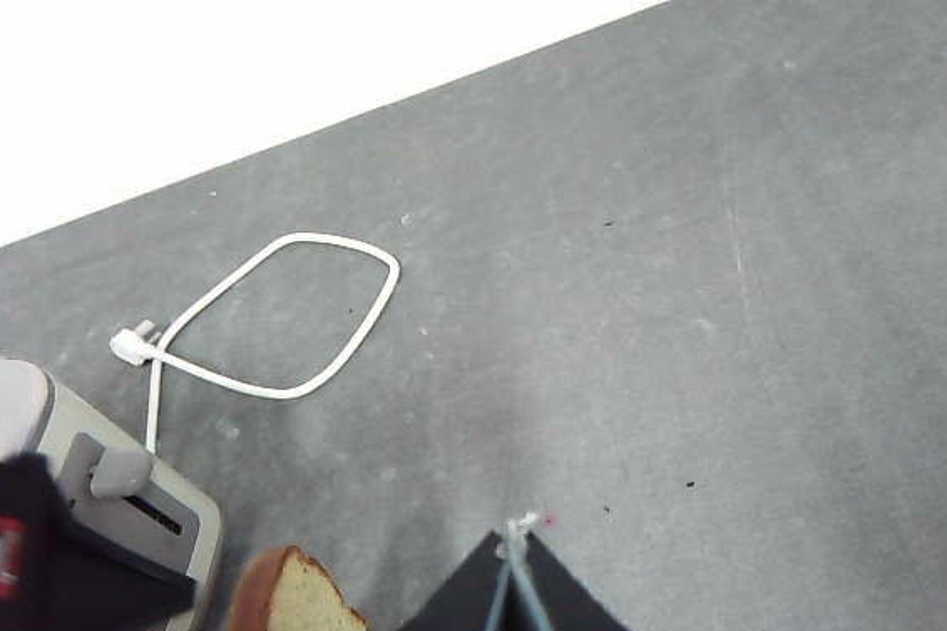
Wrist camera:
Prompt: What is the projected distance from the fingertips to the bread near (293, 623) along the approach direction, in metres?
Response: 0.159 metres ahead.

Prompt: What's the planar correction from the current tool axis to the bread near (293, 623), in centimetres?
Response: It's 10.0 centimetres to the left and 13.9 centimetres down in the gripper's frame.

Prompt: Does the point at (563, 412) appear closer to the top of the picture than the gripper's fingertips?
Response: Yes.

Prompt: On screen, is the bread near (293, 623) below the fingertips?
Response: Yes.

